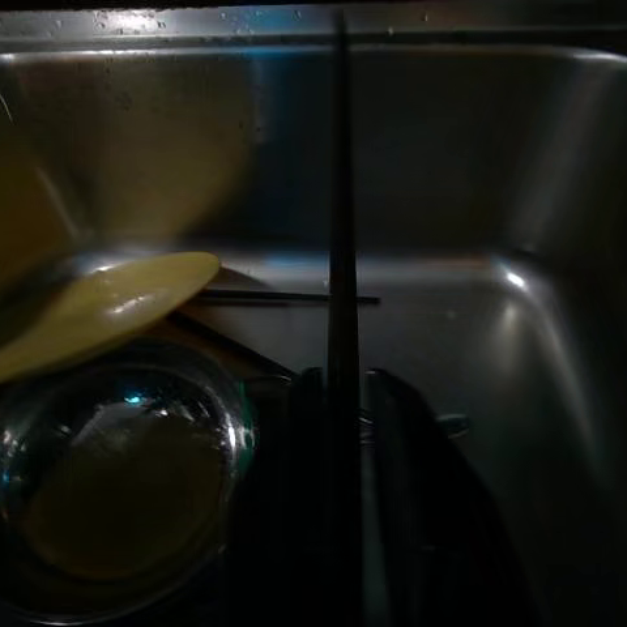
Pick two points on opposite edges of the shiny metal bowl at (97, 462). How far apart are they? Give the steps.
True span ≈ 13.5 cm
Opposite edges: (64, 371), (150, 603)
Span in the image = √((150 - 64)² + (603 - 371)²) = 247 px
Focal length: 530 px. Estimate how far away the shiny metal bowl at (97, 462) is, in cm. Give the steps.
Distance = focal length × true span / span in the image = 530 × 13.5 / 247 = 29.0 cm
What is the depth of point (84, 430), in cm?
29.9
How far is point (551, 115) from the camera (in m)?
0.315
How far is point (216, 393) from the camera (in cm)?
30.9
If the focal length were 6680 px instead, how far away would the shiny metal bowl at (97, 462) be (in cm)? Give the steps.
Distance = focal length × true span / span in the image = 6680 × 13.5 / 247 = 365.1 cm
